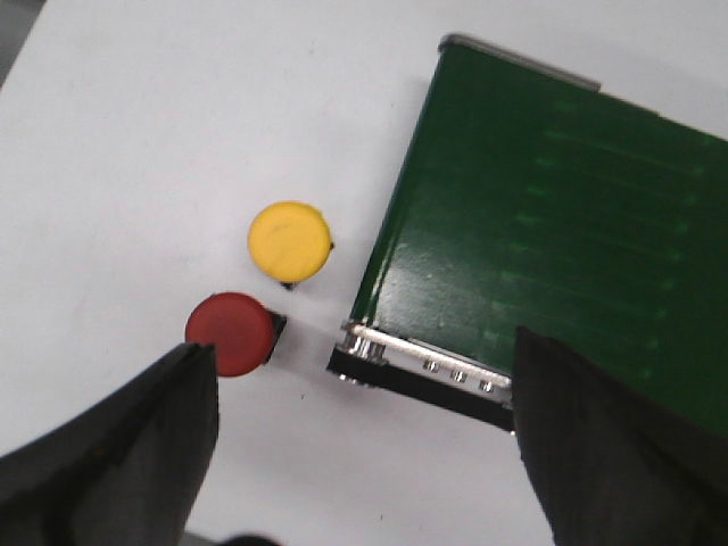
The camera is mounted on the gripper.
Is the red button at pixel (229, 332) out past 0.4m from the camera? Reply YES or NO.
NO
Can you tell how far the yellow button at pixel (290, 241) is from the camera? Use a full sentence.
In camera coordinates, the yellow button at pixel (290, 241) has a depth of 0.257m.
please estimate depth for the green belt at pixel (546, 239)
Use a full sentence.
The green belt at pixel (546, 239) sits 0.271m from the camera.
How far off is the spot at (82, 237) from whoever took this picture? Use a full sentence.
From where the picture was taken, the spot at (82, 237) is about 0.324m away.
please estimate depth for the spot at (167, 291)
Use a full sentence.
The spot at (167, 291) is at a depth of 0.325m.
